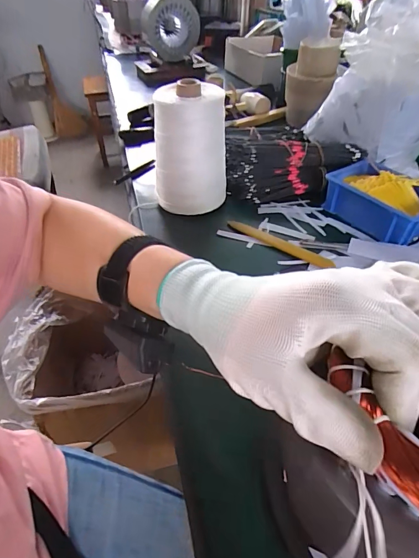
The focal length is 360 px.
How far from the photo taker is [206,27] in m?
1.364

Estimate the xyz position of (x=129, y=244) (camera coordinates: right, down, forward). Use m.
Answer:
(-0.065, -0.028, 0.288)

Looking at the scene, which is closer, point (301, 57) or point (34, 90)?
point (301, 57)

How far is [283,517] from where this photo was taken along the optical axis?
251 millimetres

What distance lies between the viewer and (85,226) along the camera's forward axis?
31.0cm

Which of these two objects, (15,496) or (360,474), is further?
(15,496)

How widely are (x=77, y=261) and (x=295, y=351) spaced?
0.651 ft

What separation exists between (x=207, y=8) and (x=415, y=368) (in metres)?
1.735

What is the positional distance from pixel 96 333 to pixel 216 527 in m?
0.953

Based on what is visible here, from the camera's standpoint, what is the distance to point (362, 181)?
0.546 metres

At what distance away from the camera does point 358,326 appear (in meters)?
0.165

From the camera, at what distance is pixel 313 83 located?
75.3 centimetres

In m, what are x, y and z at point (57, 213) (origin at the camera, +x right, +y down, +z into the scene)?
(-0.135, -0.057, 0.315)

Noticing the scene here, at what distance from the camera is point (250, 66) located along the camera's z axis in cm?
106.9

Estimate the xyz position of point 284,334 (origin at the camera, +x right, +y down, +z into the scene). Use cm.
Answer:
(3.6, 2.8, 17.9)

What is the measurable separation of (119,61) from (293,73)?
0.815 meters

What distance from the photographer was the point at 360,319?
16.7 centimetres

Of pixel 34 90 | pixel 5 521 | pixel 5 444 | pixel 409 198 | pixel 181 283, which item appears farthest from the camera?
pixel 34 90

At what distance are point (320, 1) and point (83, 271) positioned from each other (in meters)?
0.816

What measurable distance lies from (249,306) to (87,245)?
16.4cm

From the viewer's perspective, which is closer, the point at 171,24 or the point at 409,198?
the point at 409,198

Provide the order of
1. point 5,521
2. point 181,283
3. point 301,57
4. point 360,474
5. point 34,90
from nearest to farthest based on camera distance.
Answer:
point 360,474 < point 181,283 < point 5,521 < point 301,57 < point 34,90

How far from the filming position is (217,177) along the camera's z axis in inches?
22.33
